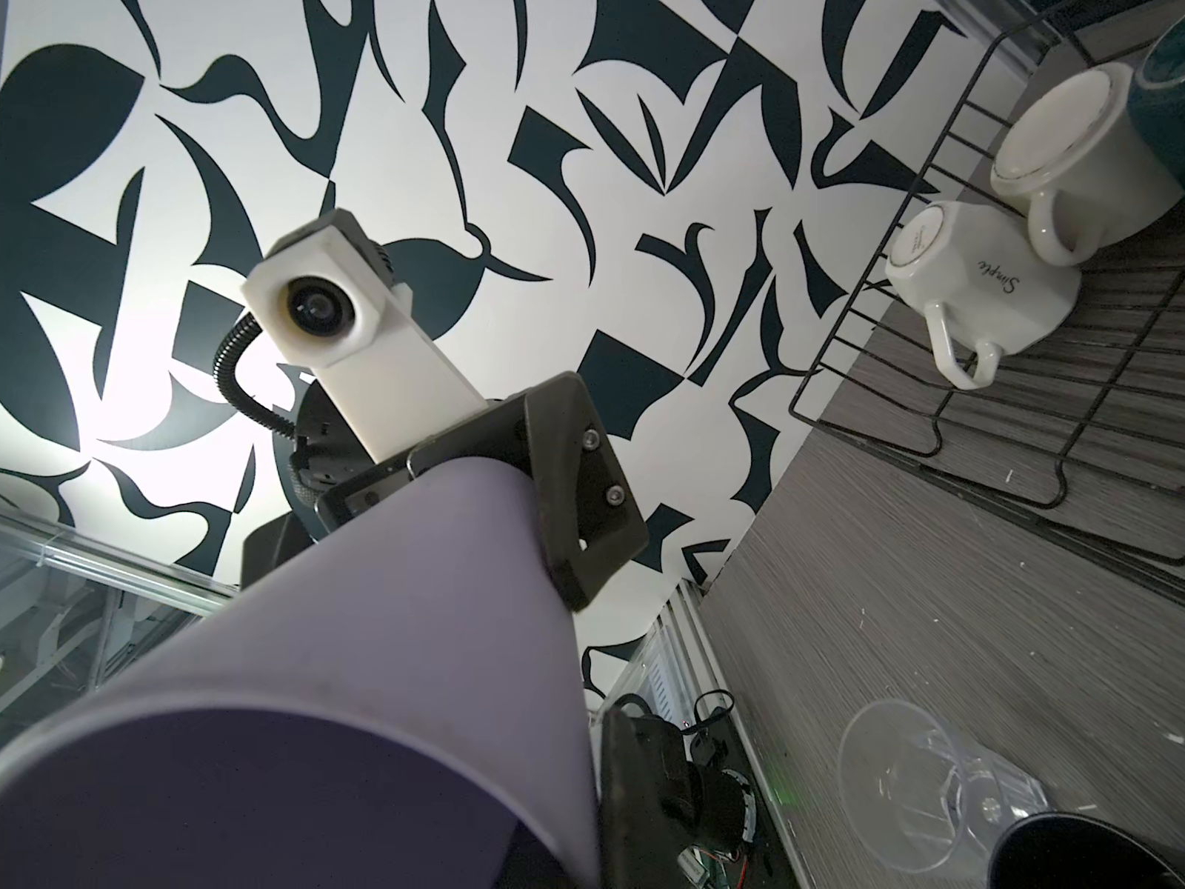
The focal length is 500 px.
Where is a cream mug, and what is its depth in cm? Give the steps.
Position in the image: (1079, 168)
Edge pixels: (1044, 95), (1123, 238)
Apparent size = √((1123 − 1044)² + (238 − 95)²) = 163 px
Physical size ≈ 10.4 cm
Depth = focal length × physical size ÷ apparent size = 500 × 10.4 ÷ 163 = 31.9 cm
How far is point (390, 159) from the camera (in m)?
0.533
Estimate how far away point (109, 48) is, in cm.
48.1
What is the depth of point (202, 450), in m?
0.617
